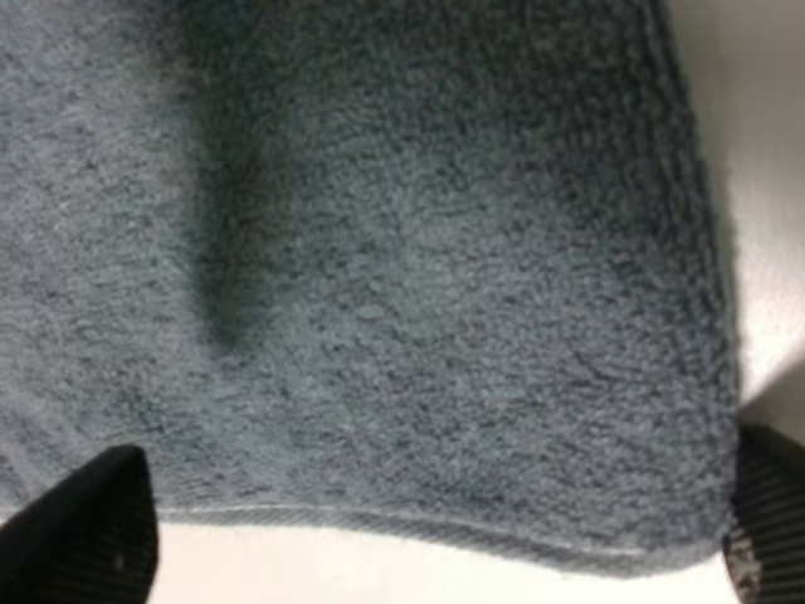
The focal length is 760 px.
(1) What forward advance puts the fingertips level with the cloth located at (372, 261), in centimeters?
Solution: 1.0cm from the fingertips.
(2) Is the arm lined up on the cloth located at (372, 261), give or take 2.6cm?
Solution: No.
